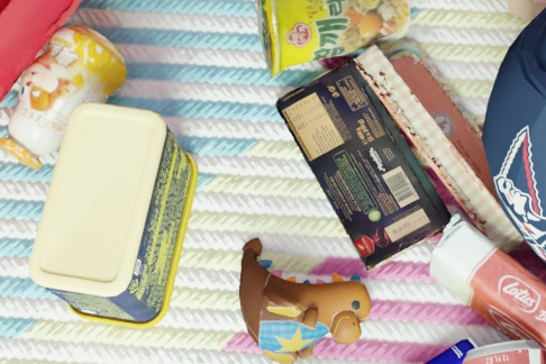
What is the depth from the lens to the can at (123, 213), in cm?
71.6
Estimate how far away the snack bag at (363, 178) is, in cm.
77.0
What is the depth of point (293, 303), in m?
0.699
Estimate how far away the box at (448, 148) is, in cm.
75.5
